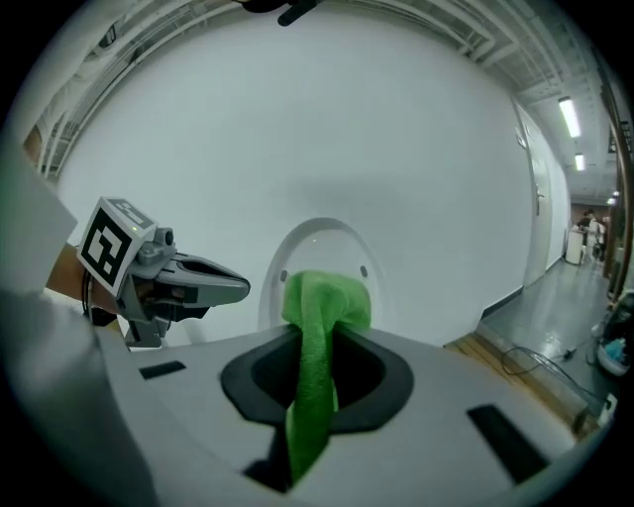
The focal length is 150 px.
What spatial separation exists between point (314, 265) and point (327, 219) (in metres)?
0.16

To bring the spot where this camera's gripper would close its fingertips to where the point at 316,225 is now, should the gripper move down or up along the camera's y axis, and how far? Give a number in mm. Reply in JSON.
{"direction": "up", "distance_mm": 130}

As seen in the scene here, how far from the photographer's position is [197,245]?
19.78 inches

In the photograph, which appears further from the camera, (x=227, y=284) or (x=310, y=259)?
(x=310, y=259)

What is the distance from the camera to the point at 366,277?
479 millimetres

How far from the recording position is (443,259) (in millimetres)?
583

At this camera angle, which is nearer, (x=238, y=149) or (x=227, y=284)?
(x=227, y=284)

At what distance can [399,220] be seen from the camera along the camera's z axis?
21.21 inches

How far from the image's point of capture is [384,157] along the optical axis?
0.50 meters

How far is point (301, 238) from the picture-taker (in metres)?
0.48

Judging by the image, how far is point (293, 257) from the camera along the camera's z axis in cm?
48.6

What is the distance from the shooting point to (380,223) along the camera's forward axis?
0.54 meters

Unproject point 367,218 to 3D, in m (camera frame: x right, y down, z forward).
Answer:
(0.174, -0.114, 0.529)

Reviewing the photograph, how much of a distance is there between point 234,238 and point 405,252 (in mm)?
672

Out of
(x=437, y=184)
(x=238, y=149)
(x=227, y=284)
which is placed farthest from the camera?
(x=437, y=184)

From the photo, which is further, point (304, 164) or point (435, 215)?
point (435, 215)

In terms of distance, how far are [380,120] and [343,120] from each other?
0.16 meters

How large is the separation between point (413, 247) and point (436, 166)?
385 mm

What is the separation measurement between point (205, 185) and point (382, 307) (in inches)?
31.63

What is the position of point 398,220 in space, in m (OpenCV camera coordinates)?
(0.310, -0.113, 0.538)

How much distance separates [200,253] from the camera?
506mm

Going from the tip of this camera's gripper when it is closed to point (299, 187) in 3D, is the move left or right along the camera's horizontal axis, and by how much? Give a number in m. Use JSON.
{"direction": "left", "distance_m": 0.064}

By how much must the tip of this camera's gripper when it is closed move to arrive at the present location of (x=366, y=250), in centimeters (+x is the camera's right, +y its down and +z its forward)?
(16.2, -5.0, 37.9)

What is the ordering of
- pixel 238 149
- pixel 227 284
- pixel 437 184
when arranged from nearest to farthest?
pixel 227 284
pixel 238 149
pixel 437 184

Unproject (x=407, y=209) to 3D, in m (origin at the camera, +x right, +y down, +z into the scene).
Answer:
(0.351, -0.159, 0.535)

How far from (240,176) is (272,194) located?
0.15 m

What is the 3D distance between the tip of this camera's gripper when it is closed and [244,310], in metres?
0.56
